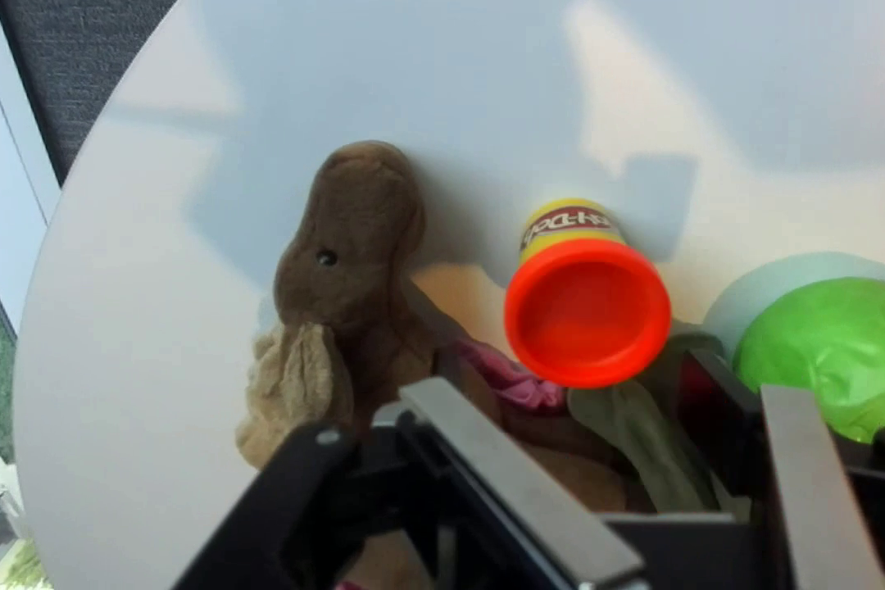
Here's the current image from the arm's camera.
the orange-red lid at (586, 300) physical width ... 5.4 cm
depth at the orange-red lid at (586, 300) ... 20.0 cm
